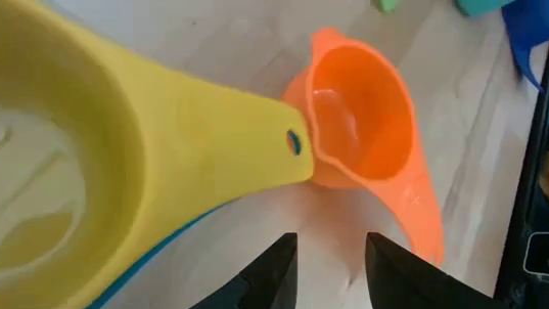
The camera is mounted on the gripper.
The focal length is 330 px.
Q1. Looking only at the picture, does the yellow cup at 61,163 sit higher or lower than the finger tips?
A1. Higher

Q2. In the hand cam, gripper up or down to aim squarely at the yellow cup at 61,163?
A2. Up

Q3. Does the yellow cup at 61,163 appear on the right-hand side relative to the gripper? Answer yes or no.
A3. No

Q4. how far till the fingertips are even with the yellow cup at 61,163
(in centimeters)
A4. 1.1 cm

